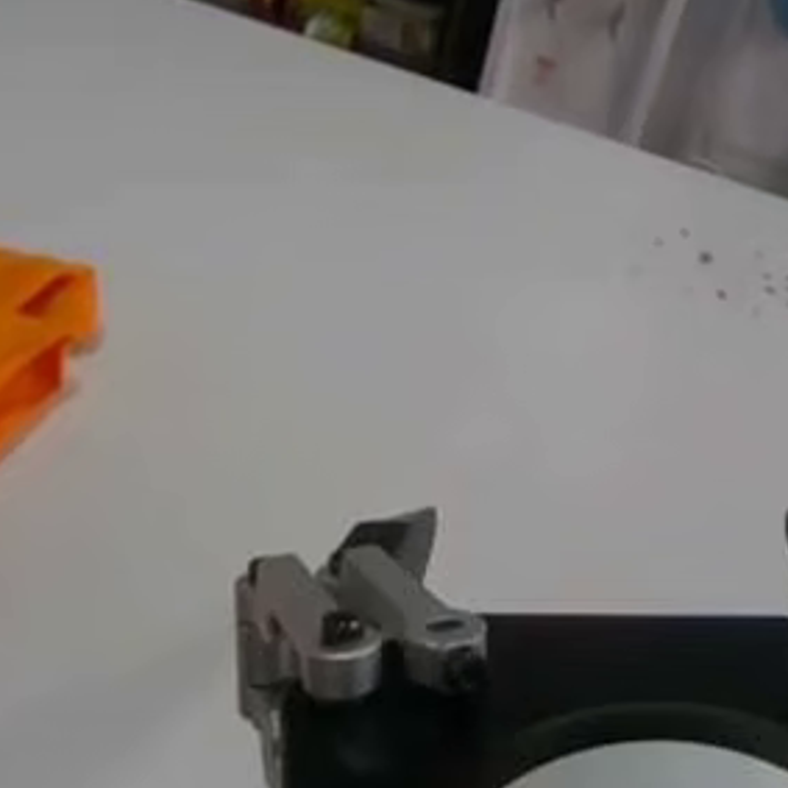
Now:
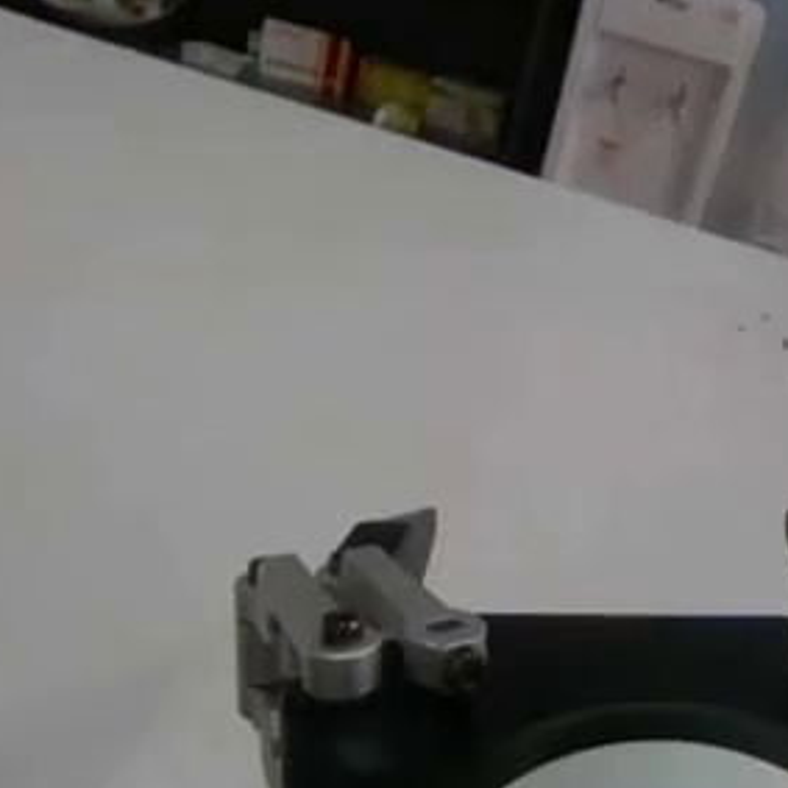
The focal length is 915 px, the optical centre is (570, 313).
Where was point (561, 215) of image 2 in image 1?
[484, 129]
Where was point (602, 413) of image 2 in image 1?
[515, 324]
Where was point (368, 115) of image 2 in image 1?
[300, 26]
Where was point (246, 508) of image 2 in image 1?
[142, 415]
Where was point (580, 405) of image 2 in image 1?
[493, 316]
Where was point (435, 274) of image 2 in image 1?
[351, 185]
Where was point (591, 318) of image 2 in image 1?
[510, 232]
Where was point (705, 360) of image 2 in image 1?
[623, 274]
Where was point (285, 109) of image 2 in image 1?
[198, 14]
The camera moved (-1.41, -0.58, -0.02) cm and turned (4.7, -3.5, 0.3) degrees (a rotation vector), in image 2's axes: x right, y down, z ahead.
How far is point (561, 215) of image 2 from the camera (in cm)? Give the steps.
Same point in image 1: (484, 129)
Lens distortion: small
Corrected for the turn = (484, 129) rotated by (-4.7, 3.5, -0.3) degrees = (540, 207)
Shift in x = 540 - 561 = -21 px
Pixels from centre = 540 - 570 = -30 px
Depth = (focal length * move right - pixels from centre * move ahead) / shift = (915 * (-1.41) - (-30) * (-0.02)) / (-21) = (-1290.15 - 0.6) / (-21) = -1290.75 / (-21) = 61.5 cm
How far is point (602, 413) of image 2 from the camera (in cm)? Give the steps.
Same point in image 1: (515, 324)
Lens distortion: small
Corrected for the turn = (515, 324) rotated by (-4.7, 3.5, -0.3) degrees = (571, 399)
Shift in x = 571 - 602 = -31 px
Pixels from centre = 571 - 570 = 1 px
Depth = (focal length * move right - pixels from centre * move ahead) / shift = (915 * (-1.41) - 1 * (-0.02)) / (-31) = (-1290.15 - (-0.02)) / (-31) = -1290.13 / (-31) = 41.6 cm
